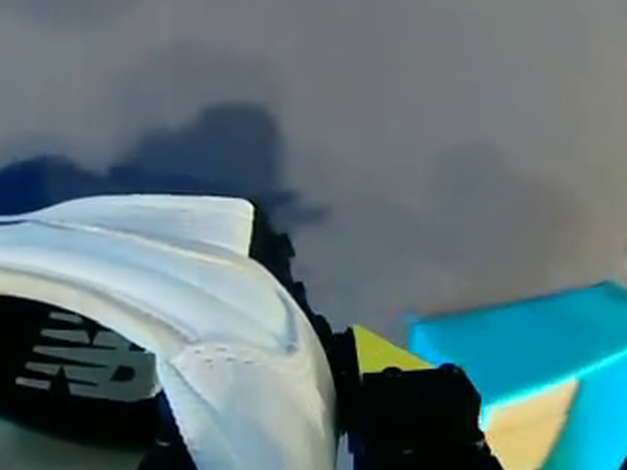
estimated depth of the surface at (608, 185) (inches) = 15
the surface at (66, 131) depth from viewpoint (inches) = 11
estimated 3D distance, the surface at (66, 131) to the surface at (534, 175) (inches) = 17
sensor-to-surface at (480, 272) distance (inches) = 15
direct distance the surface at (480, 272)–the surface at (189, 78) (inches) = 13
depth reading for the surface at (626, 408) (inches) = 15
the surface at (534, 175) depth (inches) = 14
